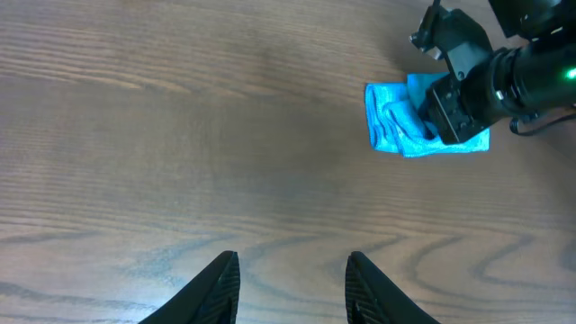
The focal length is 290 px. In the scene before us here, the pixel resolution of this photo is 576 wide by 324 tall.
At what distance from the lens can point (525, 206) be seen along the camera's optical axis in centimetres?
41.1

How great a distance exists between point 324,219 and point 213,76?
0.238 meters

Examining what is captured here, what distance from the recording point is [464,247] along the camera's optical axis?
1.239 feet

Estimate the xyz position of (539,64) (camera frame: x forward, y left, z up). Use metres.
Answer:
(0.220, -0.190, 0.075)

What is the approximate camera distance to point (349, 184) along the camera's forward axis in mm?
379

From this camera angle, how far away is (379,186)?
384 millimetres

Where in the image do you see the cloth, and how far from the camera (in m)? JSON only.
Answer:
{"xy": [391, 126], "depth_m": 0.388}

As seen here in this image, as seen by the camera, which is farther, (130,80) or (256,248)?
(130,80)

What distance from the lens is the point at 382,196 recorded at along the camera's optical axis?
15.00 inches

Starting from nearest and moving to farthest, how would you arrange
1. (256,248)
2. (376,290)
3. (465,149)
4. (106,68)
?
(376,290) → (256,248) → (106,68) → (465,149)

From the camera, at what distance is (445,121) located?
0.290 meters

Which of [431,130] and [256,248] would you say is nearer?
[256,248]

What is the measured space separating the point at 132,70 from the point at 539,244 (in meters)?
0.594

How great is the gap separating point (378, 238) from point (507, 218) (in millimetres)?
196

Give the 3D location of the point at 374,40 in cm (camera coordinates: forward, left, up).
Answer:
(45.8, -13.3, 19.2)

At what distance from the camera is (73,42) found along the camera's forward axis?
37.6 cm

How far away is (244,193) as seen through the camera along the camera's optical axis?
1.161 feet

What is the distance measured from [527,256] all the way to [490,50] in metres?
0.285
